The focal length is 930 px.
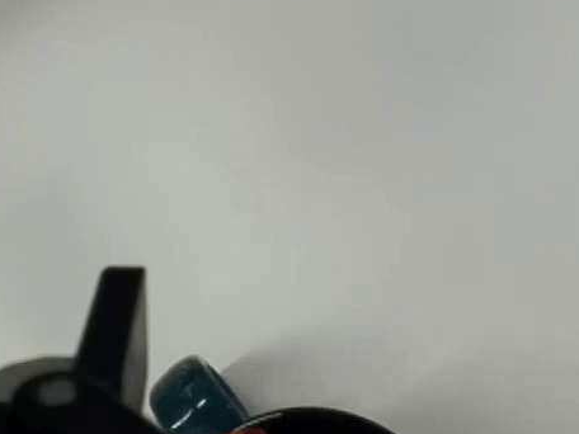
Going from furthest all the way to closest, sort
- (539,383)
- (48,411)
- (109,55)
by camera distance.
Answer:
1. (109,55)
2. (539,383)
3. (48,411)

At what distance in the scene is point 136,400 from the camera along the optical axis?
0.451ft

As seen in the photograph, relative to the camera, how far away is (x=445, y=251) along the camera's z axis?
0.413 m

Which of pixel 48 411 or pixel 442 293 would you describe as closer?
pixel 48 411

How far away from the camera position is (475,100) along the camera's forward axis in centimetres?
42.7

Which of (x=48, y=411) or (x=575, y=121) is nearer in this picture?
(x=48, y=411)

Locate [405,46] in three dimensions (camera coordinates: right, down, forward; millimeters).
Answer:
(53, -79, 431)

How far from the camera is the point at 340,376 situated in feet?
1.318

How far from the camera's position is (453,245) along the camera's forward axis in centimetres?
41.3

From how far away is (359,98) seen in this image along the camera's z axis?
42.6 cm

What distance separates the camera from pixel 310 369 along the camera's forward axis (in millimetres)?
402

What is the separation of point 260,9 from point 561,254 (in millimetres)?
174

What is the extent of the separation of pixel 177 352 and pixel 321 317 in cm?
6.4

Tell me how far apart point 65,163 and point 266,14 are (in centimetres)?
11.6

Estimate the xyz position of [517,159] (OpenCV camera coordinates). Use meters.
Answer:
(0.100, -0.026, 0.421)

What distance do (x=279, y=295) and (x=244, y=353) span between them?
0.097 ft

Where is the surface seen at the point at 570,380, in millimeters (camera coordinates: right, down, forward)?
(117, 68, 402)

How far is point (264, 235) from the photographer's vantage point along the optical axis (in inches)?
16.27

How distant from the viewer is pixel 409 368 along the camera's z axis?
0.403 m

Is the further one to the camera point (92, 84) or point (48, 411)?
point (92, 84)

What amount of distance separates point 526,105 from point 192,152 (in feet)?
0.496

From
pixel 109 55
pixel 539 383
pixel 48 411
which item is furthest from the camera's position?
pixel 109 55

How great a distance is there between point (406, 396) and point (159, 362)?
0.106 metres
